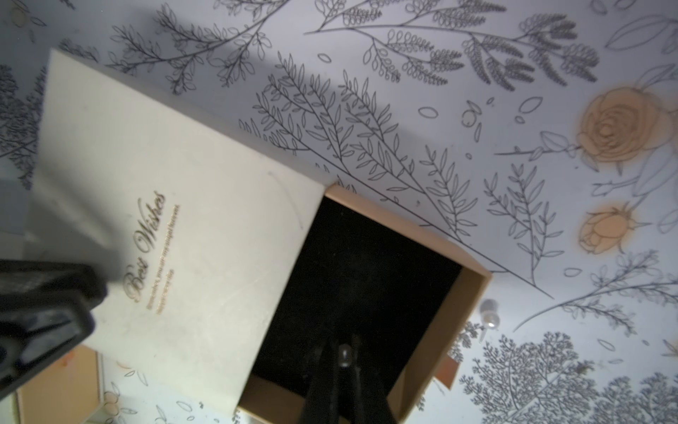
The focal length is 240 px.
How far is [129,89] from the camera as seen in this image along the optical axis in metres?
0.07

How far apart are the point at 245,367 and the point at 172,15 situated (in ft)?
0.46

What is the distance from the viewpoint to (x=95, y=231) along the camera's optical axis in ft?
0.28

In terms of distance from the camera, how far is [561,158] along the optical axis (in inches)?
3.85

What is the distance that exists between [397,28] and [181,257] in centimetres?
11.5

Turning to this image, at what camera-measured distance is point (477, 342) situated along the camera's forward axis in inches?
4.54

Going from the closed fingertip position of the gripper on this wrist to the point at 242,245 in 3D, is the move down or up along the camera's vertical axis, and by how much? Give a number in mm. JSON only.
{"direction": "up", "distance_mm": 41}

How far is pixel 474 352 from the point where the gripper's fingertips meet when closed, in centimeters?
6.9

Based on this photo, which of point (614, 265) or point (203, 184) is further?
point (614, 265)

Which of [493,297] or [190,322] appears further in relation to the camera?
[493,297]

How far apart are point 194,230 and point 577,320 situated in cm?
16.6

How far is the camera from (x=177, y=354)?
3.56 inches

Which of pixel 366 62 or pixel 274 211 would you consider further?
pixel 366 62

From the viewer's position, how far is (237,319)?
0.09 metres

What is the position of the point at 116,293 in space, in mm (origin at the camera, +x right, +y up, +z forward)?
(-84, -28, 88)

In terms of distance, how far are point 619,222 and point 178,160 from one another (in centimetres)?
17.3

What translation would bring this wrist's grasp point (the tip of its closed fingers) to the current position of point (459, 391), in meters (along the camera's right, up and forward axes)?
(0.059, -0.034, 0.026)

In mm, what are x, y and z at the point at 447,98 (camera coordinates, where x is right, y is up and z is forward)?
(43, 44, 98)

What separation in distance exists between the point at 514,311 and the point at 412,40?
12.0cm

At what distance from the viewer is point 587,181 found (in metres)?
0.10

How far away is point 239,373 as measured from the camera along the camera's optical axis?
0.09 meters

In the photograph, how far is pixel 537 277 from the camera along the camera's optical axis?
107mm

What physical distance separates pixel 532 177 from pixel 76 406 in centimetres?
24.8

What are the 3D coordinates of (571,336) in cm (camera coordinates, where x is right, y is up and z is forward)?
(10.7, -5.3, 11.1)

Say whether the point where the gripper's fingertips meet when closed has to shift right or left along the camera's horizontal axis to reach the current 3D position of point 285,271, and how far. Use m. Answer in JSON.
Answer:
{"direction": "left", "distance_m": 0.020}
